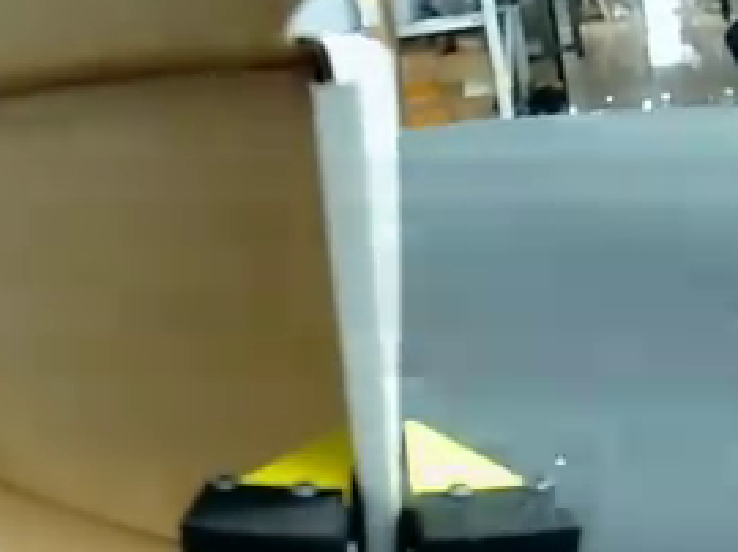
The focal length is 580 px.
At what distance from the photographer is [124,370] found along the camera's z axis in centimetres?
12.8

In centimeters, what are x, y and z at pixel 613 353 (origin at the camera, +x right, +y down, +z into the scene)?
(9.8, 3.3, 21.5)

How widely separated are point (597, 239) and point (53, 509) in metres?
0.287

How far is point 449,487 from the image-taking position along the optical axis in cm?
8.5

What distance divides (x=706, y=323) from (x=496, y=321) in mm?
96

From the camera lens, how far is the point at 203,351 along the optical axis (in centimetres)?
12.0

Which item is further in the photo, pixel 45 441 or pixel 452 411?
pixel 452 411

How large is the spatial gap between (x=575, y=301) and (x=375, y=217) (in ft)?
0.677

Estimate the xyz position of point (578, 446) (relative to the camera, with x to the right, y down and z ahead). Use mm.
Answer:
(70, 60, 181)

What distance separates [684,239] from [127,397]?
273 millimetres

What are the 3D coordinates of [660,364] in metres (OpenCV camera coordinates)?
(0.113, 0.037, 0.202)

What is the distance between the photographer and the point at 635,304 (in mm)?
239

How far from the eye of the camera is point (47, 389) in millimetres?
139

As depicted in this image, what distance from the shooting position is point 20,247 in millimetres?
119

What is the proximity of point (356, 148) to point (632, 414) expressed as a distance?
0.165 m

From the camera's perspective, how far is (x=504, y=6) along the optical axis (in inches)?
94.46

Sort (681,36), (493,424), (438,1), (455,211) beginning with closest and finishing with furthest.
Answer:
1. (493,424)
2. (455,211)
3. (438,1)
4. (681,36)

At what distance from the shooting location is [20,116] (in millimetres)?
102

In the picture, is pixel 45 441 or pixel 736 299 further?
pixel 736 299

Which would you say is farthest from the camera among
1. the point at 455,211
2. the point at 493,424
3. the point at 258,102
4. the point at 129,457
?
the point at 455,211

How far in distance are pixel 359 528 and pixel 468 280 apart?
0.217m

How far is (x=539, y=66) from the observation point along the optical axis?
2.693m

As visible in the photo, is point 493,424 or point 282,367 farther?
point 493,424
